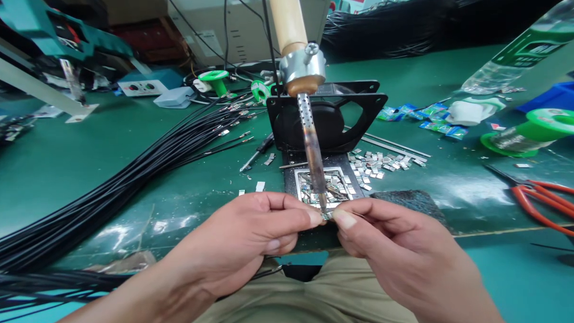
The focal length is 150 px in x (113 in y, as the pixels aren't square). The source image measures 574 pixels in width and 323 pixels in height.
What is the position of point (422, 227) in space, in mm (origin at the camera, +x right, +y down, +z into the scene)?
(107, 70, 123)

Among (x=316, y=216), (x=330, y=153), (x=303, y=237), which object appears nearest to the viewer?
(x=316, y=216)

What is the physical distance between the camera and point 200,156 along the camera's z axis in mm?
275

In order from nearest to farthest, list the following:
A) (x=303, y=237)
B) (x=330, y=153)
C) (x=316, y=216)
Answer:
(x=316, y=216) < (x=303, y=237) < (x=330, y=153)

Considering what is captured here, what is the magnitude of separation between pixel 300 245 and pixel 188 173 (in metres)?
0.23

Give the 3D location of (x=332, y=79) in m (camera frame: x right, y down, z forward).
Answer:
(0.155, -0.371, 0.525)

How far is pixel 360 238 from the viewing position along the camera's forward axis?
0.12 m

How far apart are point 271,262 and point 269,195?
44.2cm

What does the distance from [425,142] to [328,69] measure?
44.7cm

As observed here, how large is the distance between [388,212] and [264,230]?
0.359 feet

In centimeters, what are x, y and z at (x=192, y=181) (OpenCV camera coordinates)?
(-15.8, 4.5, 24.2)

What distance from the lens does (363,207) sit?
144mm

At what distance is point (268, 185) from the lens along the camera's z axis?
229 mm

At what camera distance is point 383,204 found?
0.462 feet

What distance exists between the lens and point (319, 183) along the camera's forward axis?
132 mm

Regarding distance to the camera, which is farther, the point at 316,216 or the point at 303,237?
the point at 303,237

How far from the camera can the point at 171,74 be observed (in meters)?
0.43

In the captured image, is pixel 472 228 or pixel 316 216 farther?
pixel 472 228

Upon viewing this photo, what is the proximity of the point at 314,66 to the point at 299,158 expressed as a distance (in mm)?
162

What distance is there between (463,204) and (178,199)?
1.296 ft

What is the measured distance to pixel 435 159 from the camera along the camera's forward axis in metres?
0.25

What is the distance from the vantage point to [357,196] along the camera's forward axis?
200mm
